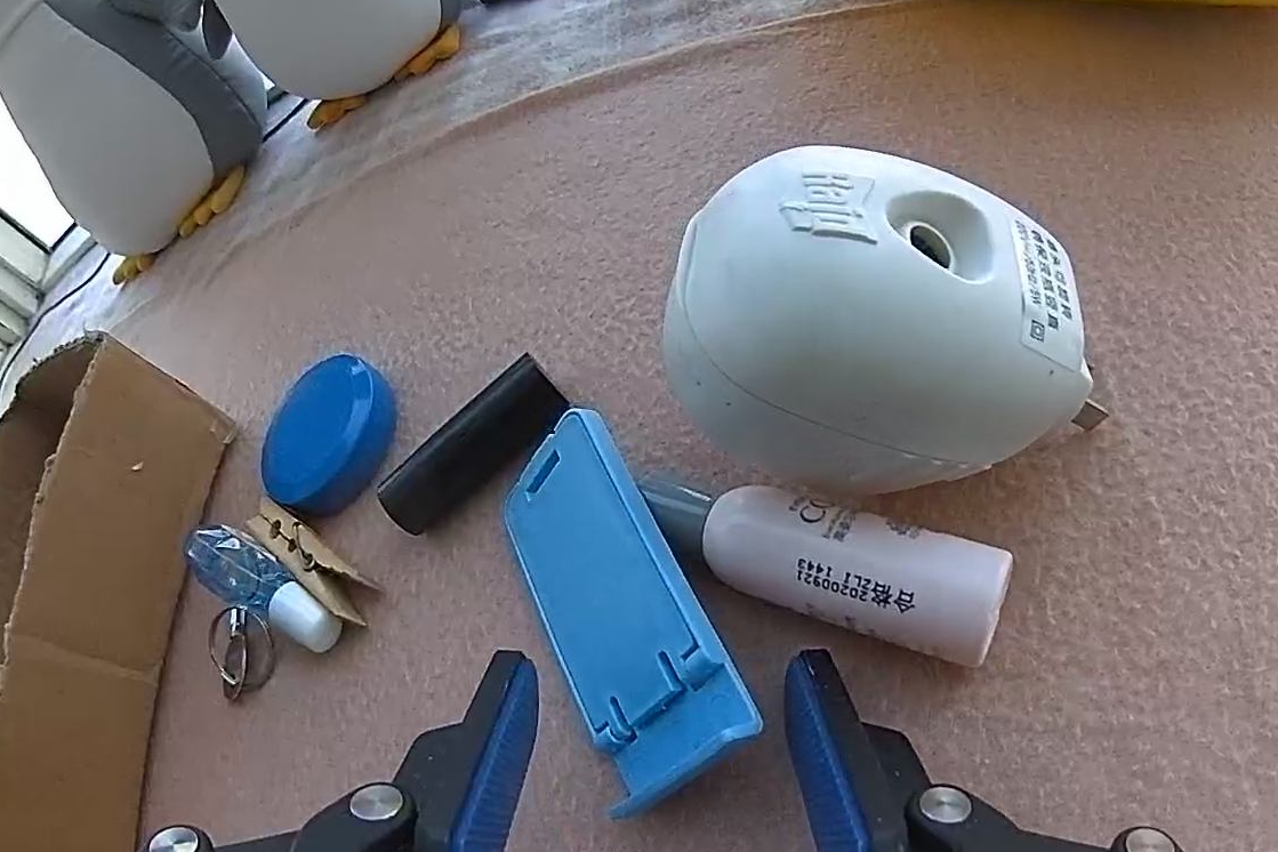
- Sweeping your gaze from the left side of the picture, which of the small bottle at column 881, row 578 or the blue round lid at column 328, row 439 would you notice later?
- The small bottle
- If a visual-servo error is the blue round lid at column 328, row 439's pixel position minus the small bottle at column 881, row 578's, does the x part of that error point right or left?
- Left
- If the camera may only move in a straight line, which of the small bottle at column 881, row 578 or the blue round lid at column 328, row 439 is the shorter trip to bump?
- The small bottle
